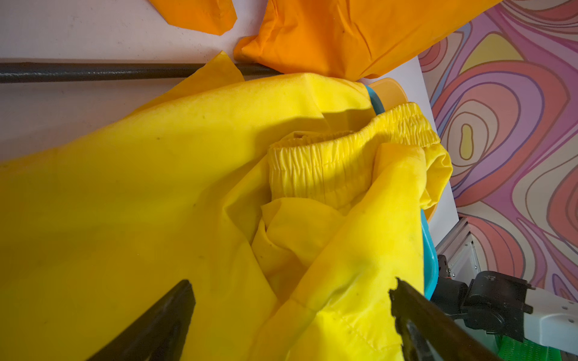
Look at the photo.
> How far back from the lens is the spot at pixel (x=261, y=288) (centimetres)? A rough figure will do.
12
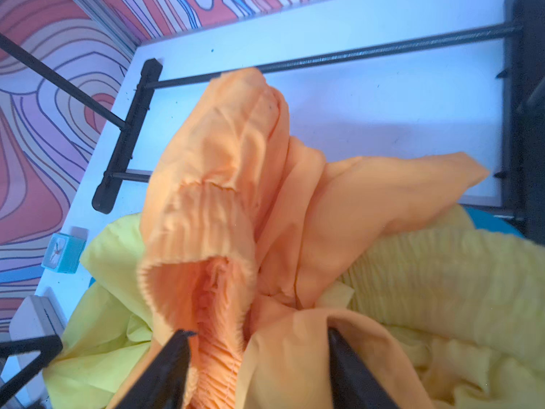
> How far back from the lens is the spot at pixel (x=376, y=217) (centimetres)? A rough figure will do.
14
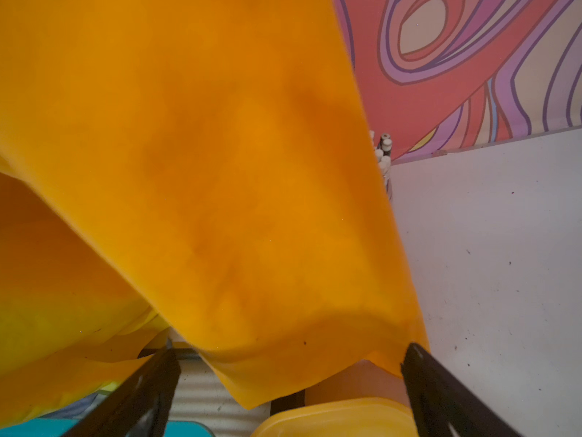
> How far back from the lens is the spot at pixel (x=554, y=77) (centimetres)? A rough figure will do.
35
